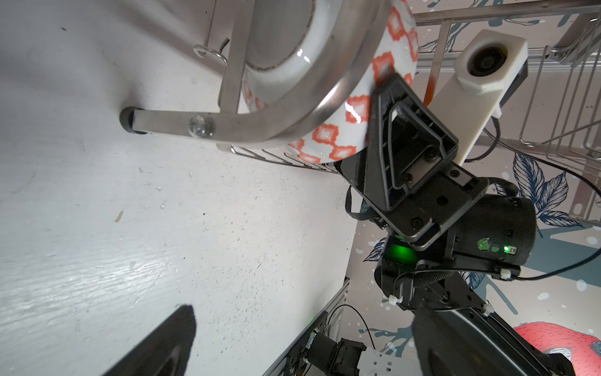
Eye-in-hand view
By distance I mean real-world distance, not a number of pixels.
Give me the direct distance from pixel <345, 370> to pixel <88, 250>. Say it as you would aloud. Five hundred four millimetres.
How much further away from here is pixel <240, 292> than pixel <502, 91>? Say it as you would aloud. One hundred thirty-five millimetres.
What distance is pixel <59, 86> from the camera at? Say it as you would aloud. One hundred eighteen millimetres.
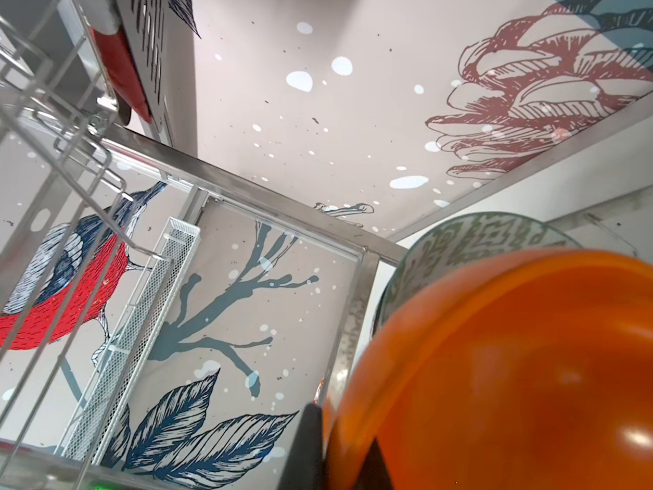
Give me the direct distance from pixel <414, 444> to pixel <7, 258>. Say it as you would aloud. Two hundred seven millimetres.
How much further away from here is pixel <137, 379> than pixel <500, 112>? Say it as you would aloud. Two hundred eighty-six millimetres.
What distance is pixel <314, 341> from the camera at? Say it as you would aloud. Seven hundred thirteen millimetres.
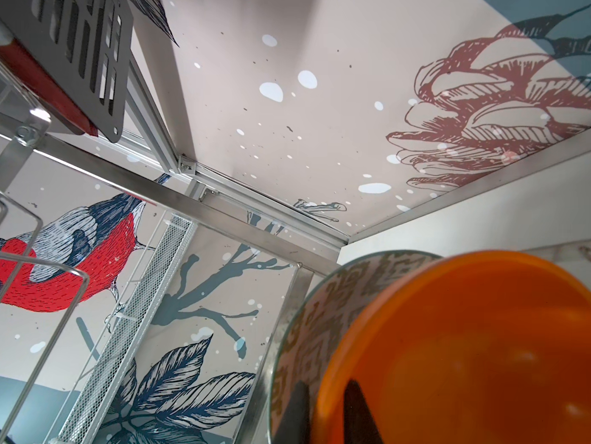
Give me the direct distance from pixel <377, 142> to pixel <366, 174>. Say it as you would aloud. Eighty millimetres.
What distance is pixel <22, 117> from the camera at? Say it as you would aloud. One hundred seventy-nine millimetres.
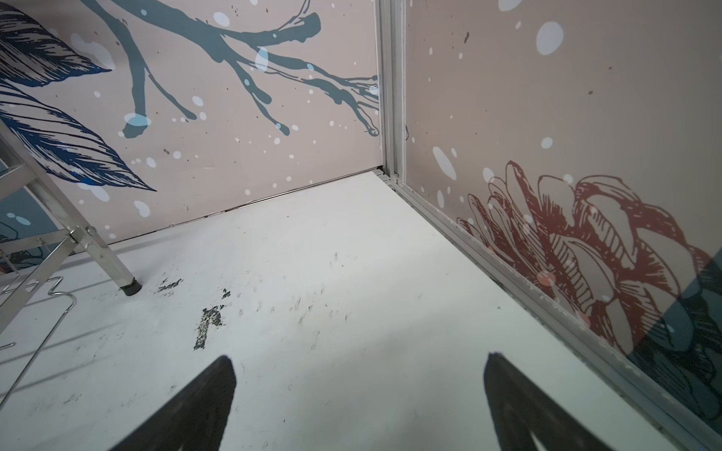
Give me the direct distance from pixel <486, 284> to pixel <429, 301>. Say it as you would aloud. Sixty-three millimetres.
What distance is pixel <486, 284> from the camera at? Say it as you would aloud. Two hundred sixty-two millimetres.
